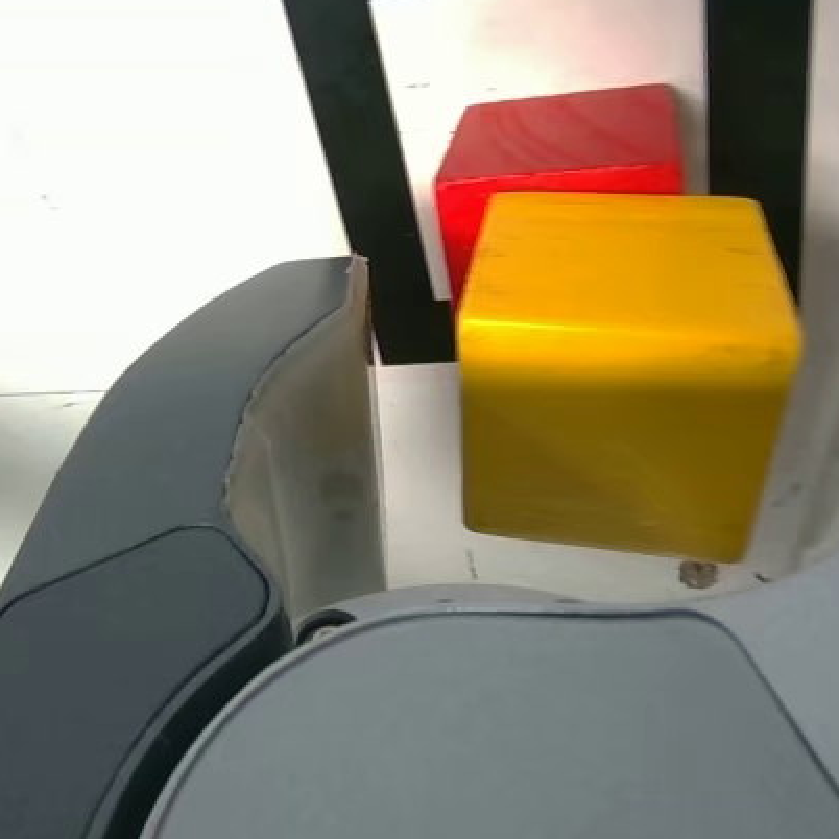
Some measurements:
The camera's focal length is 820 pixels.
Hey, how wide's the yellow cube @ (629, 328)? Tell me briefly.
Around 0.039 m across.
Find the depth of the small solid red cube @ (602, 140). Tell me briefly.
0.139 m, roughly.
